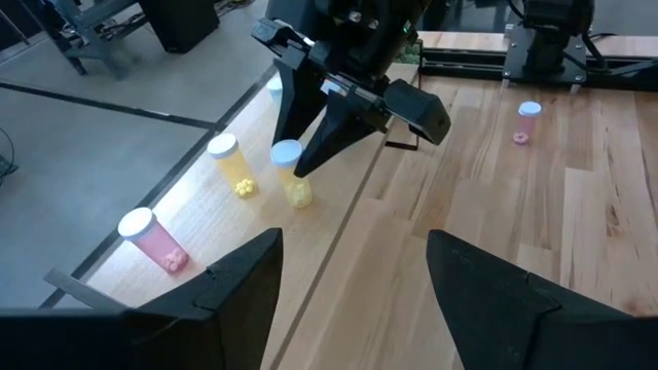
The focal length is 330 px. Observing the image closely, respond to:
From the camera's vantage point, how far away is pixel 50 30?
294.2 cm

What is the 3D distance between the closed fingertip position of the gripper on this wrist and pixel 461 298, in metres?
0.035

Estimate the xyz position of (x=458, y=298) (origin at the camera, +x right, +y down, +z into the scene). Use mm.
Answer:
(33, 29, 87)

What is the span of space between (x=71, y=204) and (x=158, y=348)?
237.4cm

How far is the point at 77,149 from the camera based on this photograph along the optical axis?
2.266m

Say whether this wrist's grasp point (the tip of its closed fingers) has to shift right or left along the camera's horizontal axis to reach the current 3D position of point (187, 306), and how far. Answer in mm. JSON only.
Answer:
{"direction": "left", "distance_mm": 35}

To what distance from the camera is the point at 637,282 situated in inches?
13.79

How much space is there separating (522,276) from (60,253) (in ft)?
7.049

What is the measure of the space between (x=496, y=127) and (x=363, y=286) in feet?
1.127

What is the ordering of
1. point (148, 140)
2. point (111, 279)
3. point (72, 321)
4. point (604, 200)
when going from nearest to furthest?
point (72, 321) → point (111, 279) → point (604, 200) → point (148, 140)

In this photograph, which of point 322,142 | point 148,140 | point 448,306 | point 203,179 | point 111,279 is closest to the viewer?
point 448,306

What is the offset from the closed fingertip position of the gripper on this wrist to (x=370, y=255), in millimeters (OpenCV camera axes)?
(40, 68, 319)

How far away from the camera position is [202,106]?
2.366m

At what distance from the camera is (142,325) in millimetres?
37

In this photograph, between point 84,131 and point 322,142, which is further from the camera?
point 84,131

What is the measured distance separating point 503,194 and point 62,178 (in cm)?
252.8

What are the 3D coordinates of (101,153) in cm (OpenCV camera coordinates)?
(-152.6, -22.8, 218.8)

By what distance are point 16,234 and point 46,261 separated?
0.363 m

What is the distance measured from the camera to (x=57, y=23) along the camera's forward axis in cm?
299.7

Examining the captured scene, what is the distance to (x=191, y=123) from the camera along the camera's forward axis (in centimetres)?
223.5

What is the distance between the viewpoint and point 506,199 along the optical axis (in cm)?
44.7

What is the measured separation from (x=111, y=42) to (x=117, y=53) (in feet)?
1.170

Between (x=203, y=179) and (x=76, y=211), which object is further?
(x=76, y=211)

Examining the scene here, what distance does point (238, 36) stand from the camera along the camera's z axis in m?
3.093

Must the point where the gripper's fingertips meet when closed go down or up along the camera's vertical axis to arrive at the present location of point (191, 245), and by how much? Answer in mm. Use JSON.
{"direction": "down", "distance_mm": 33}

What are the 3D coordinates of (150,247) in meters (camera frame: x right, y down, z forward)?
(-0.141, 0.046, 0.258)

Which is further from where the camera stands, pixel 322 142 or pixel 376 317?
pixel 376 317
